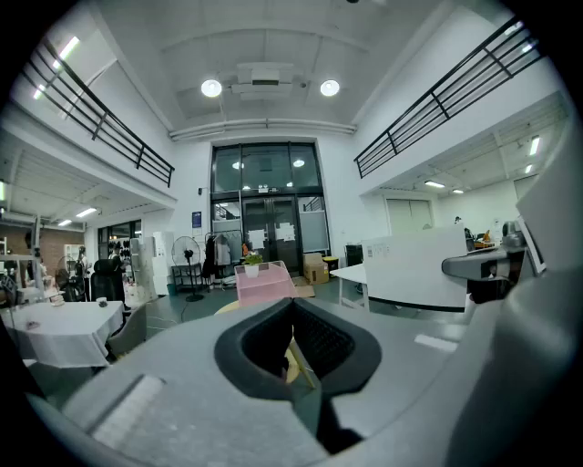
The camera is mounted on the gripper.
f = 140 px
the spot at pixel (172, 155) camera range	10 ft.
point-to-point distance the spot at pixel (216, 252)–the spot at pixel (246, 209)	5 ft.
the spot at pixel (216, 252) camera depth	10 ft.
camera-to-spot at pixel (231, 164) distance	13 ft.
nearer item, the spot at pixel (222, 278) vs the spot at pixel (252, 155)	The spot at pixel (222, 278).
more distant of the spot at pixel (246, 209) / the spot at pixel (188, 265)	The spot at pixel (246, 209).
